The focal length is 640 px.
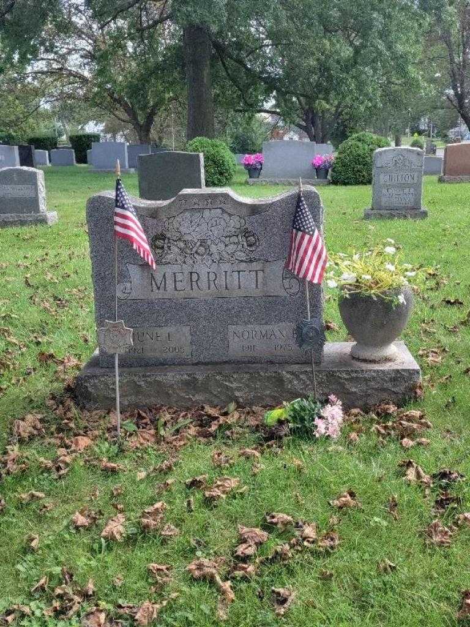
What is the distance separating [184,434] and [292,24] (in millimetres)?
21460

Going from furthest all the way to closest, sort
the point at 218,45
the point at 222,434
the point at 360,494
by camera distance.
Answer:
the point at 218,45 > the point at 222,434 > the point at 360,494

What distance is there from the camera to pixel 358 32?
23.2 m

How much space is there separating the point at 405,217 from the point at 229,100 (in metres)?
17.1

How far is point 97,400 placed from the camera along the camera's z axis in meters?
5.06

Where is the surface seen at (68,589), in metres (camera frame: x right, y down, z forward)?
(-0.82, 1.35, 3.12)

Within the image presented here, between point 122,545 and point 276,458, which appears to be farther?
point 276,458

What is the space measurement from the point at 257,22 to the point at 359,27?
148 inches

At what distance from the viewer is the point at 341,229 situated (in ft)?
39.3

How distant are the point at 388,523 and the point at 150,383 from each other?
2244 mm

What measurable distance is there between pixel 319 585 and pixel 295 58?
23169 mm

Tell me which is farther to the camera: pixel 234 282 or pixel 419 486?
pixel 234 282

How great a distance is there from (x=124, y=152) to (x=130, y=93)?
3.47 meters

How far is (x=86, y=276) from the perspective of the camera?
9133 mm

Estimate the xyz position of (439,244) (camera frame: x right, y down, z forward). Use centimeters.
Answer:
(331, -113, 1033)

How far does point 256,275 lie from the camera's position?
16.3ft

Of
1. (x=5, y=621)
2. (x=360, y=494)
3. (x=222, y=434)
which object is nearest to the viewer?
(x=5, y=621)

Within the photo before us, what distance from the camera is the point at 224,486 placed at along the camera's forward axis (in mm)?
3877

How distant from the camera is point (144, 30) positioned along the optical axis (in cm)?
2556

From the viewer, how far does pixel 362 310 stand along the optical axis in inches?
188

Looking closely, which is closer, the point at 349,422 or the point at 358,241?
the point at 349,422

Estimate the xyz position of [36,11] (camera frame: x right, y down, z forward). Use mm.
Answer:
(-7105, -10805, 22797)

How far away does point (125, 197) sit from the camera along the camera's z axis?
4.60m
